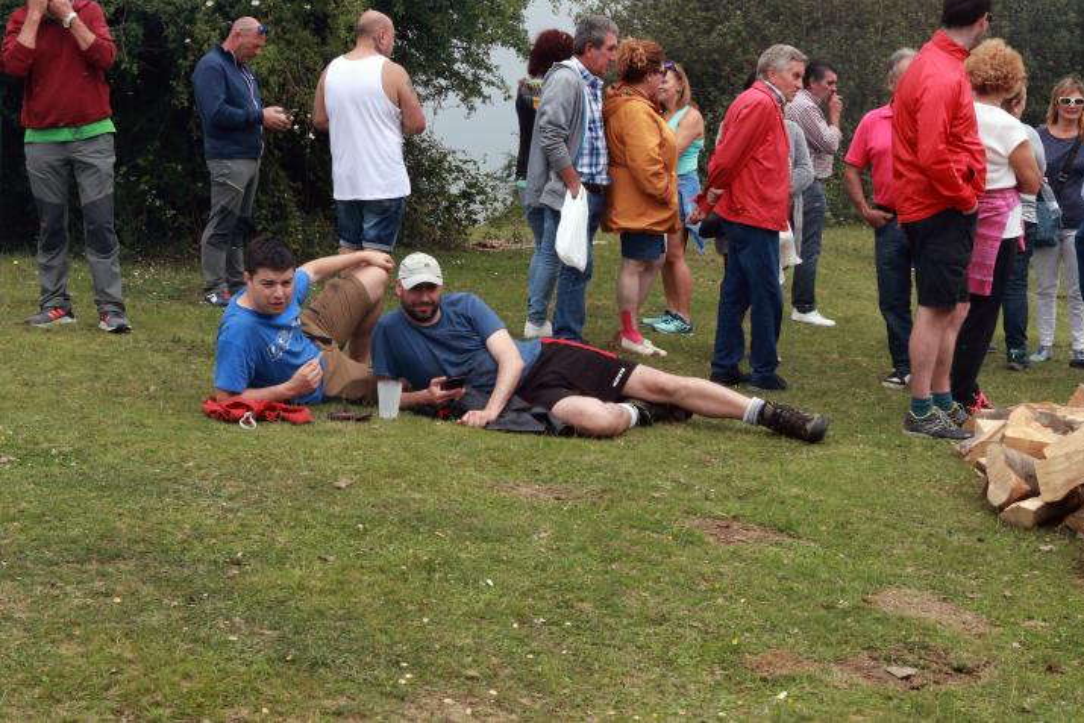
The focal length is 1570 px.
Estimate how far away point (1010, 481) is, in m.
7.012
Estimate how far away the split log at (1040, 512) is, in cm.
677.7
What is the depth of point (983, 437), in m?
7.777
